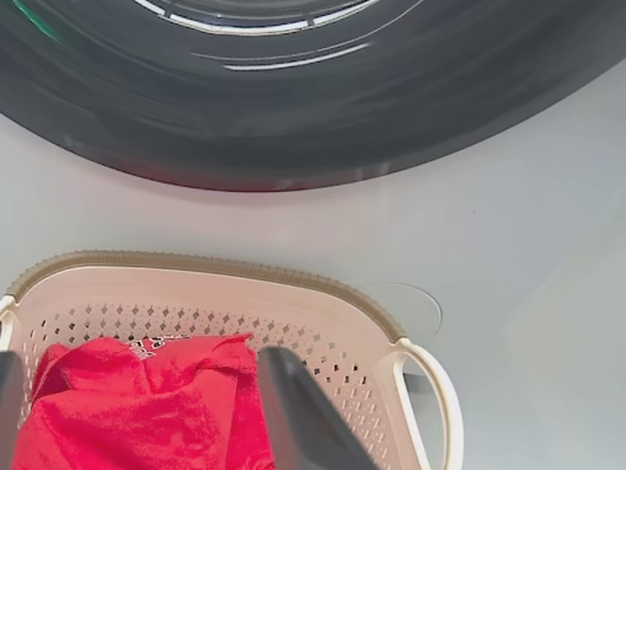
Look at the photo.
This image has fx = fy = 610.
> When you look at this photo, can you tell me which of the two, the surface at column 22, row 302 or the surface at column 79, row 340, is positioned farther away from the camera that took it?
surface at column 79, row 340
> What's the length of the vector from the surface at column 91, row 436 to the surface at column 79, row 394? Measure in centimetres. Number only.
2.8
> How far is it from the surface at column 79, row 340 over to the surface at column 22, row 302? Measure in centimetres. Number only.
6.3
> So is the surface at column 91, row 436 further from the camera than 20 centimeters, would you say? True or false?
true
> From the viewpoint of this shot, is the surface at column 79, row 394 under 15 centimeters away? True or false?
false
